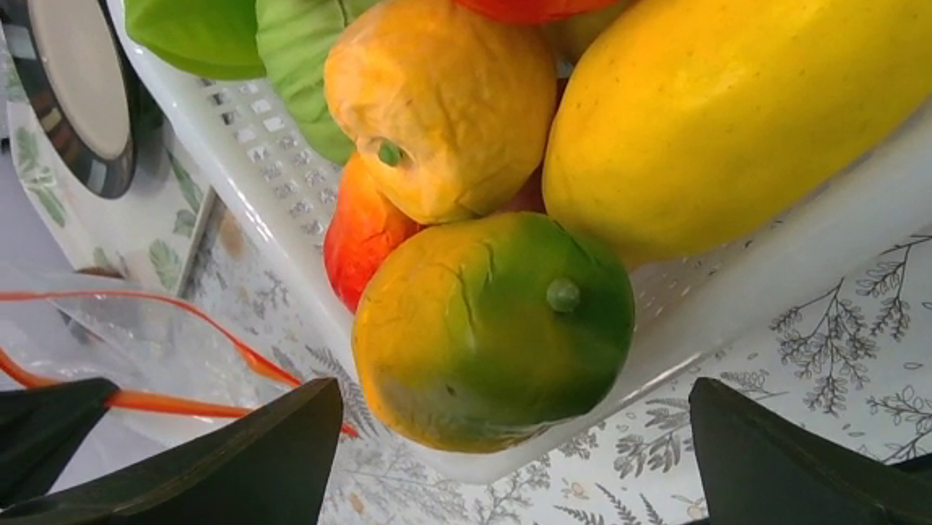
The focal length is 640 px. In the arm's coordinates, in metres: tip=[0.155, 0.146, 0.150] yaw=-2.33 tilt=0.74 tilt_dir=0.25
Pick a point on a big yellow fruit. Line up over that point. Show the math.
Big yellow fruit: pixel (780, 64)
Spot straight below the gripper: (514, 396)
Gap right in the image ≈ 0.041 m
Gap up in the image ≈ 0.075 m
Image right, in the arm's axes = (cos(yaw), sin(yaw)) = (cos(-2.33), sin(-2.33)) = (-0.688, -0.725)
Image up, in the arm's axes = (-sin(yaw), cos(yaw)) = (0.725, -0.688)
Move = gap right × image right + gap up × image up = 0.041 × (-0.688, -0.725) + 0.075 × (0.725, -0.688) = (0.026, -0.081) m
Goal = tip + move = (0.155, 0.146) + (0.026, -0.081) = (0.181, 0.065) m
Length of the move = √(0.026² + (-0.081)²) = 0.085 m
Lined up before the move (within 0.02 m)? 0.085 ≥ 0.02, so no
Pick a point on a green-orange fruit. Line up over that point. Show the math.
Green-orange fruit: pixel (494, 332)
Spot straight below the gripper: (514, 396)
Gap right in the image ≈ 0.006 m (measured parallel to the ground, though from here the point appears left of the landing spot)
Gap up in the image ≈ 0.027 m
Image right, in the arm's axes = (cos(yaw), sin(yaw)) = (cos(-2.33), sin(-2.33)) = (-0.688, -0.725)
Image up, in the arm's axes = (-sin(yaw), cos(yaw)) = (0.725, -0.688)
Move = gap right × image right + gap up × image up = 0.006 × (-0.688, -0.725) + 0.027 × (0.725, -0.688) = (0.015, -0.023) m
Goal = tip + move = (0.155, 0.146) + (0.015, -0.023) = (0.170, 0.123) m
Length of the move = √(0.015² + (-0.023)²) = 0.027 m
Lined up before the move (within 0.02 m)? 0.027 ≥ 0.02, so no
